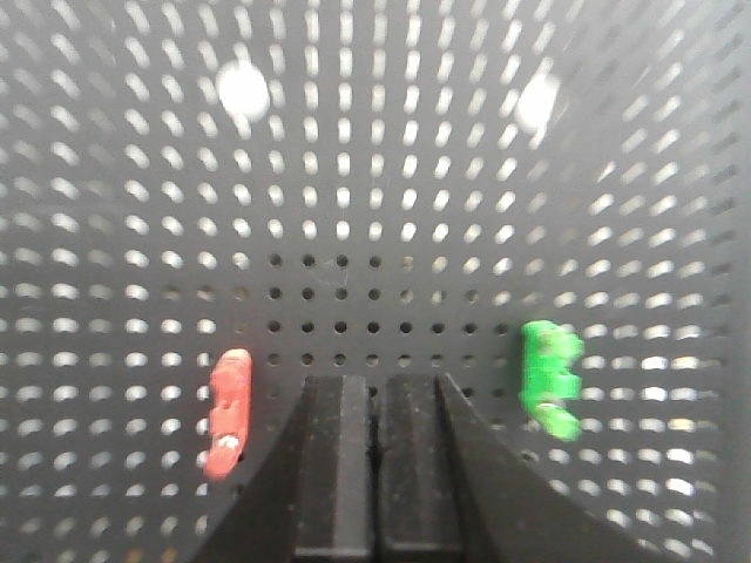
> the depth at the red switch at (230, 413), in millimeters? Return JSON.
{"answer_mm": 245}
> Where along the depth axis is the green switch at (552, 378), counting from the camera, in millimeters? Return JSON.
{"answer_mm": 248}
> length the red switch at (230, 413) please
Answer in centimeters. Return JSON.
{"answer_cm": 5.7}
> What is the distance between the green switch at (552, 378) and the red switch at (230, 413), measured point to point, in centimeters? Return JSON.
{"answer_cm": 13.6}
